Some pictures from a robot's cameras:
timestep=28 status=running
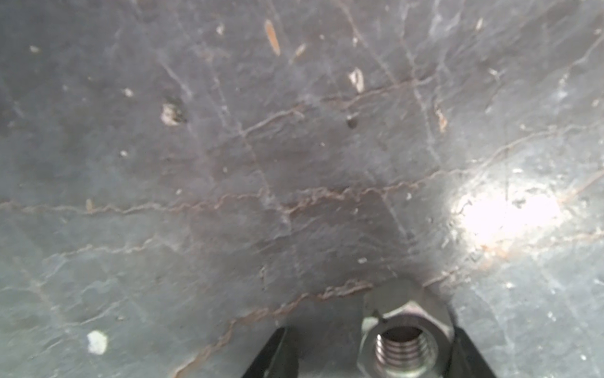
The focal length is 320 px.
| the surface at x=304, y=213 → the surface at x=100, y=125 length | 5.5 cm |
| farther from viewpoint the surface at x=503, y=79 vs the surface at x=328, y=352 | the surface at x=328, y=352 |
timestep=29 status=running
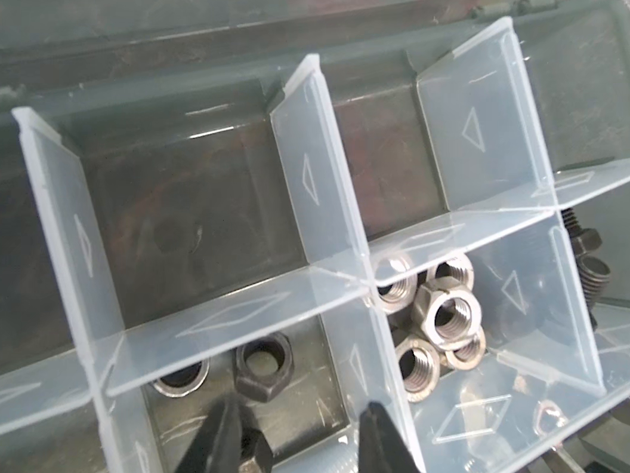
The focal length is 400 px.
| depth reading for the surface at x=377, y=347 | 11.9 cm |
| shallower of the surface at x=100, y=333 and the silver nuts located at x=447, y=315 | the surface at x=100, y=333 |
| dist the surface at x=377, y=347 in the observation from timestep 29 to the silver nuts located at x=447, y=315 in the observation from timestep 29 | 6.6 cm |
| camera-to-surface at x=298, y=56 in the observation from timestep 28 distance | 7.5 cm |
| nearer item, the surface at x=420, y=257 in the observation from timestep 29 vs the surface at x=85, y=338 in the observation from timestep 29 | the surface at x=85, y=338 in the observation from timestep 29 |
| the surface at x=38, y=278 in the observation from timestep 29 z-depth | 13.3 cm |
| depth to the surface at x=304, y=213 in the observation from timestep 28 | 8.8 cm |
